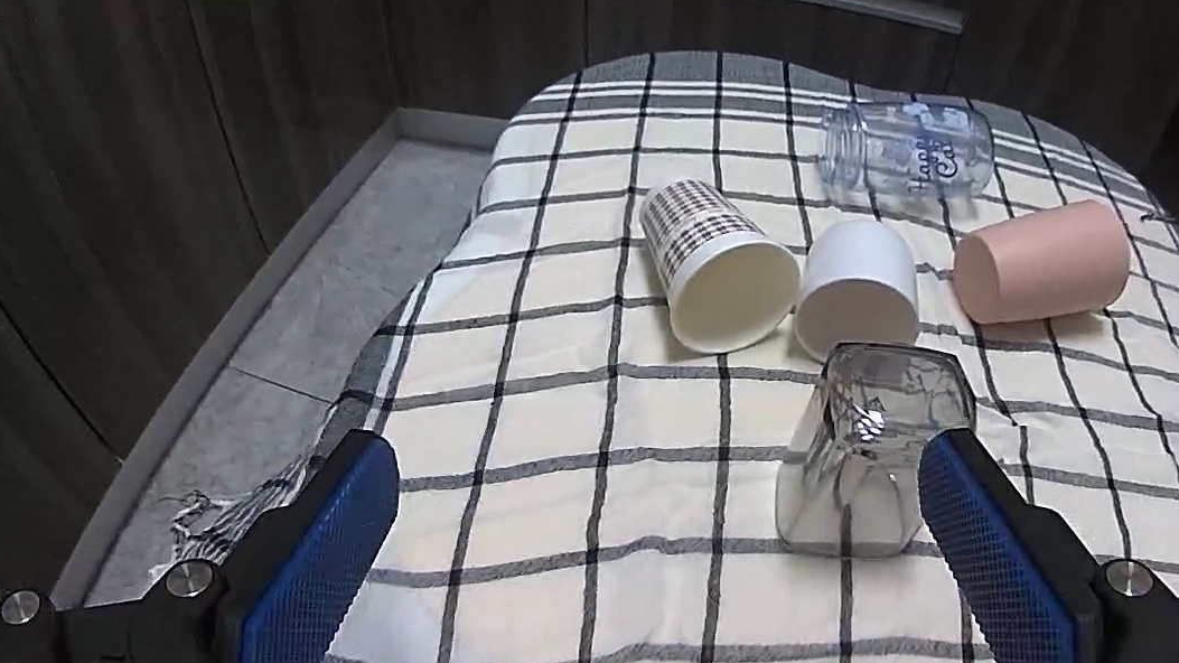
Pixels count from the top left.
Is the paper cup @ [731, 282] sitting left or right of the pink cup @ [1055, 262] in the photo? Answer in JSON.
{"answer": "left"}
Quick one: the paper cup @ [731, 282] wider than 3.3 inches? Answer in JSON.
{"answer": false}
